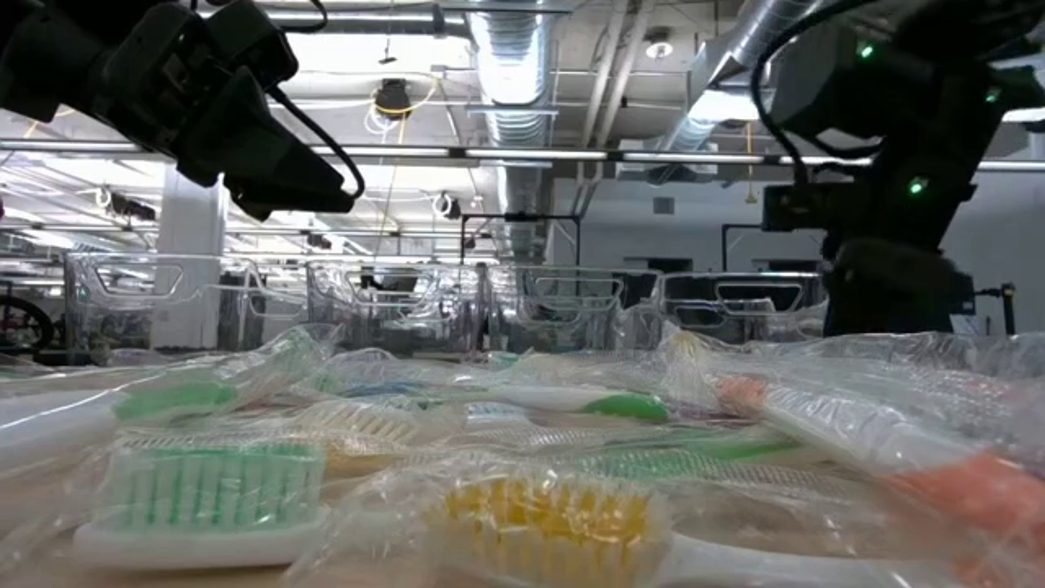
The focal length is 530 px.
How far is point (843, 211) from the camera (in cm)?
34.3
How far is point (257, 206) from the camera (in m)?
0.371
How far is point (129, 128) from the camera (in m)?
0.323
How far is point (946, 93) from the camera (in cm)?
31.4
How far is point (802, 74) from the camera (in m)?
0.321
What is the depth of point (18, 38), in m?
0.310
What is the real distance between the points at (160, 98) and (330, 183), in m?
0.093
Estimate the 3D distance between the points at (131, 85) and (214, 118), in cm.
4.5
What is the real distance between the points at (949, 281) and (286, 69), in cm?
42.5
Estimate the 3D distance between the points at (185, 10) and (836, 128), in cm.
36.5
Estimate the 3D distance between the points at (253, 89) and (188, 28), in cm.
5.2
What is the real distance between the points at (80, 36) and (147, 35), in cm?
10.8
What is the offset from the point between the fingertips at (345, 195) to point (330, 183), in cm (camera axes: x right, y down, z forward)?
-0.2, -0.3, -2.2
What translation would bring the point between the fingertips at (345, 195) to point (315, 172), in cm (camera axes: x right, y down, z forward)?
-1.0, -0.9, -2.4
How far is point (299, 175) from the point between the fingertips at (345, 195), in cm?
3.4
